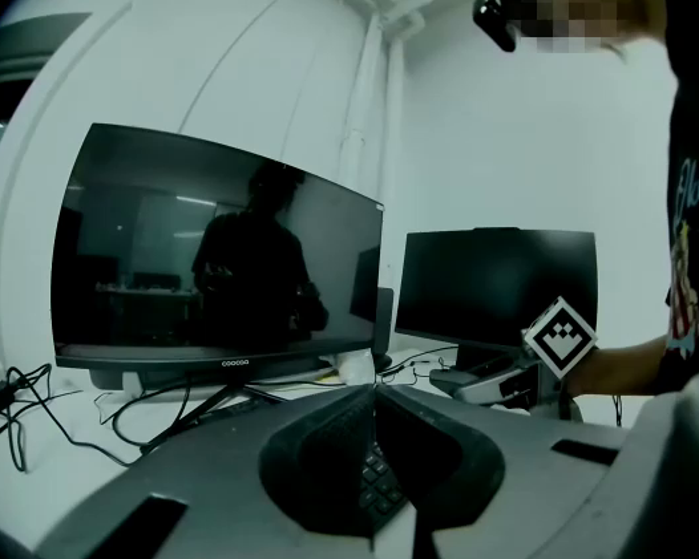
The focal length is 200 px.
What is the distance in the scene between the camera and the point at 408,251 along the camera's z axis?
61.5 centimetres

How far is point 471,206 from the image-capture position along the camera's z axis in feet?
2.240

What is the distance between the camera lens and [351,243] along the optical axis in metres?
0.437

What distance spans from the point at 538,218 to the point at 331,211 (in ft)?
2.317

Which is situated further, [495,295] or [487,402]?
[495,295]

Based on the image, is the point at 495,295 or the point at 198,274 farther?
the point at 495,295

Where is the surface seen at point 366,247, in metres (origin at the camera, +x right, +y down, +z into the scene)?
(0.038, -0.074, 0.461)

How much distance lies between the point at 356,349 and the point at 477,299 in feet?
1.118

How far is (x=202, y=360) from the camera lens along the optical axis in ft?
0.878

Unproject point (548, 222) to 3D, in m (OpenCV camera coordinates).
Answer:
(0.676, -0.210, 0.492)

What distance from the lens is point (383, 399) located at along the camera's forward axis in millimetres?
90

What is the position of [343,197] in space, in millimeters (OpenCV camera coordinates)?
(-15, -179, 421)

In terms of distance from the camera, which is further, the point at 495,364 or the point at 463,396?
the point at 495,364

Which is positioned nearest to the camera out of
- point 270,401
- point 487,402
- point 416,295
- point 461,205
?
point 487,402

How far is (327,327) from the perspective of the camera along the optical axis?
0.404 metres

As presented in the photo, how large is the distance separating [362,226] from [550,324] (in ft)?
1.289

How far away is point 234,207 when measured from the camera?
0.298 m

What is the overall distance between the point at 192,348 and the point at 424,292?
1.825ft

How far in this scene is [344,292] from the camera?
0.428 m

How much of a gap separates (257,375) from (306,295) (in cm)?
23.6

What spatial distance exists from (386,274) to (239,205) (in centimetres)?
56.9

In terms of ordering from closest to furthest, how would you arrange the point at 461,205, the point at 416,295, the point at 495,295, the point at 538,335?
1. the point at 538,335
2. the point at 495,295
3. the point at 416,295
4. the point at 461,205

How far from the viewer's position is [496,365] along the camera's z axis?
0.823 feet
